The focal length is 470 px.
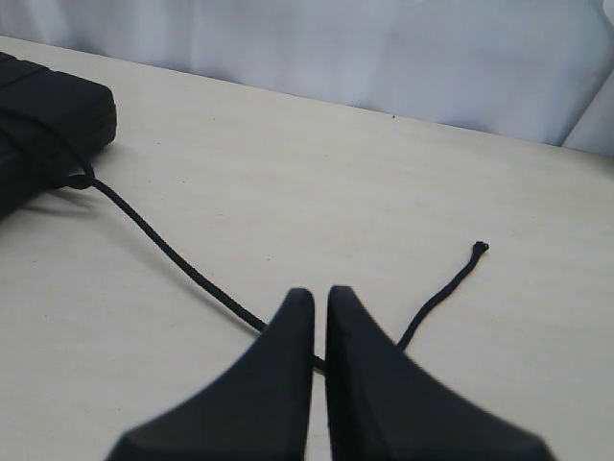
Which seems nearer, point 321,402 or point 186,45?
point 321,402

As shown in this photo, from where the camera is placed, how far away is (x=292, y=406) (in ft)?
0.211

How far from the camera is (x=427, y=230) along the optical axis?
0.490m

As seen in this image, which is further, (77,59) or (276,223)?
(77,59)

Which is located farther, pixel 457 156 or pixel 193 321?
pixel 457 156

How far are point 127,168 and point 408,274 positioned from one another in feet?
0.948

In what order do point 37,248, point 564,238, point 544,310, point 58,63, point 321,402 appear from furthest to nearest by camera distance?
point 58,63, point 564,238, point 544,310, point 37,248, point 321,402

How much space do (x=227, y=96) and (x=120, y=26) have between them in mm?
180

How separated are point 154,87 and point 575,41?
1.880 ft

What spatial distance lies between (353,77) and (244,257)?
1.283 feet

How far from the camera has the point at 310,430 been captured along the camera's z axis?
29.4 cm

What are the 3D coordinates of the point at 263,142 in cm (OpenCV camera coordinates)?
(-5.1, -8.2, 56.9)

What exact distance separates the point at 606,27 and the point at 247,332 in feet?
2.073

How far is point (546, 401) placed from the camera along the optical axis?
1.127 feet

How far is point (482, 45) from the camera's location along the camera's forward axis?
66.0 cm

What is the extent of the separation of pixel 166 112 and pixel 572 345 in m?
0.490

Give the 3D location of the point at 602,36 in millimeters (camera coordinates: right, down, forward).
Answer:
(402, -236, 647)

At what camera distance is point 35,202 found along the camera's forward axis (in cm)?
40.3

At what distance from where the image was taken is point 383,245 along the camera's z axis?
1.490 feet

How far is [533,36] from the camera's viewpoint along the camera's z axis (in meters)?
0.650

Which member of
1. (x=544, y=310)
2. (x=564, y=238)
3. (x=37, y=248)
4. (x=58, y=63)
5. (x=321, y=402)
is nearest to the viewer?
(x=321, y=402)

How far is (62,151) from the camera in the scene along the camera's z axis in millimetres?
396

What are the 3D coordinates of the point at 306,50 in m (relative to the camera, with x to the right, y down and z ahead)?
(0.001, -0.226, 0.669)
